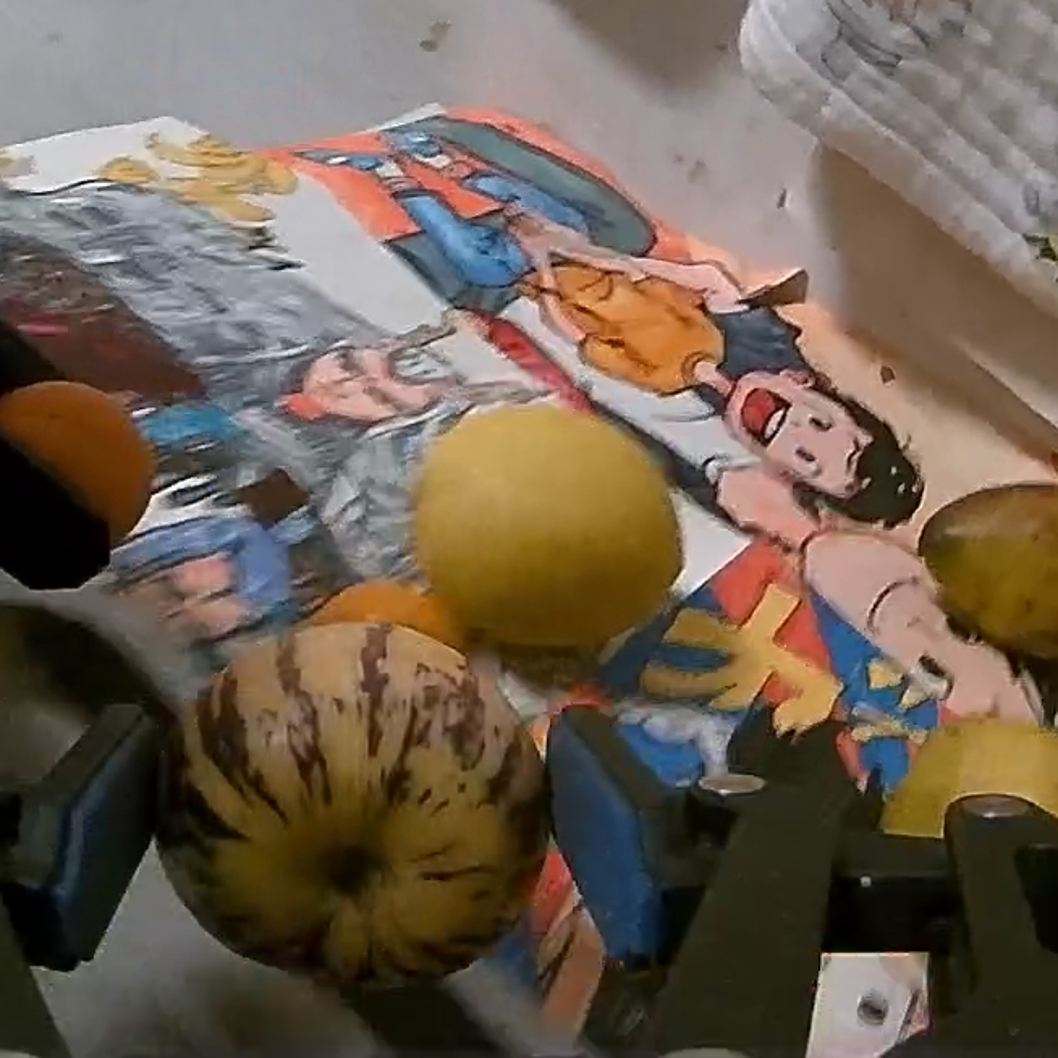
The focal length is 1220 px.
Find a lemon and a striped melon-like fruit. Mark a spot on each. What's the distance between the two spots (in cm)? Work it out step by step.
Lemon: pixel (542, 513), depth ≈ 25.4 cm
Striped melon-like fruit: pixel (353, 798), depth ≈ 12.3 cm
Gap in the image plane ≈ 4.5 cm
Depth gap = 25.4 - 12.3 = 13.1 cm
Total distance = √(gap in the image plane² + depth gap²) = √(4.5² + 13.1²) = 13.9 cm
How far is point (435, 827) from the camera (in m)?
0.123
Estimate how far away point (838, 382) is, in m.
0.431
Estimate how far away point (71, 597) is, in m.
0.240
